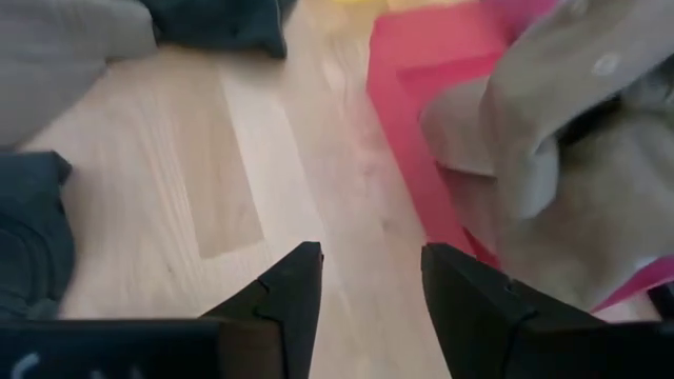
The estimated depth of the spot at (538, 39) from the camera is 18.5 cm.
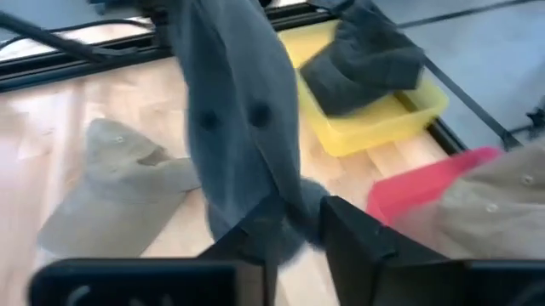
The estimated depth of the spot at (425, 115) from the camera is 39.3 cm.
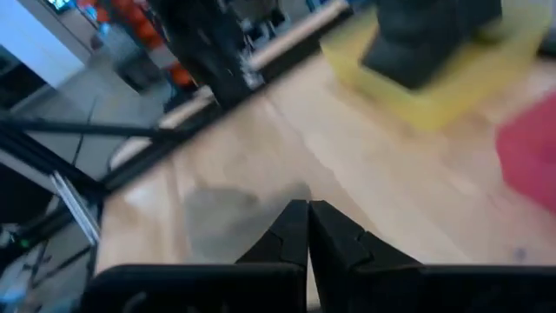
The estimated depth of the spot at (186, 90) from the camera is 269.1 cm.
